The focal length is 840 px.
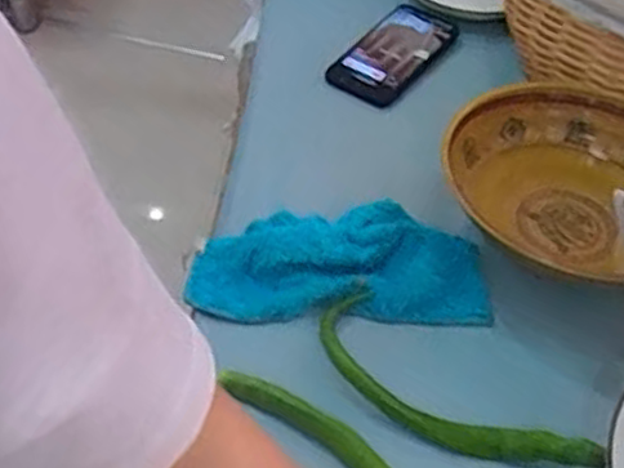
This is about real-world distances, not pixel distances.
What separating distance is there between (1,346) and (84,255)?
3.6cm

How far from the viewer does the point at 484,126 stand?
27.66 inches

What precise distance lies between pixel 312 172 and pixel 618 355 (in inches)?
16.29

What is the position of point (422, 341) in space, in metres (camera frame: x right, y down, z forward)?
(0.080, 0.077, 0.629)

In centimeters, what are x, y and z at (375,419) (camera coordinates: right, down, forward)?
(4.2, 12.4, 58.2)

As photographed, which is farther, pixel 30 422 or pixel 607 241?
pixel 607 241

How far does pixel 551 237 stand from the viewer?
2.189ft

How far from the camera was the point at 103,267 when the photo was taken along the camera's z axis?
0.26 m

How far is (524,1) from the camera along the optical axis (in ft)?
2.56

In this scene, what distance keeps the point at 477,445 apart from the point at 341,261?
161 millimetres

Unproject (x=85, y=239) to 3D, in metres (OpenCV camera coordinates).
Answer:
(-0.069, 0.001, 0.257)

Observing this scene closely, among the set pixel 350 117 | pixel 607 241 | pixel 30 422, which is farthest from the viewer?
pixel 350 117

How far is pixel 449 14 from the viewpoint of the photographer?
899 millimetres

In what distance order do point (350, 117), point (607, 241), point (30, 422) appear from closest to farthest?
point (30, 422)
point (607, 241)
point (350, 117)

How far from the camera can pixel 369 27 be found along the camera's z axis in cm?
89.0

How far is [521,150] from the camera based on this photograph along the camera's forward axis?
0.72m

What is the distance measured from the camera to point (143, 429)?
0.29 meters

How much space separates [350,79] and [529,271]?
266mm

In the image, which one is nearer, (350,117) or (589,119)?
(589,119)

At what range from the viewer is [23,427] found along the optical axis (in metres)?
0.26

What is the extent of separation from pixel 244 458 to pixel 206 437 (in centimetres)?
1.7

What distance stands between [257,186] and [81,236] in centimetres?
72.3
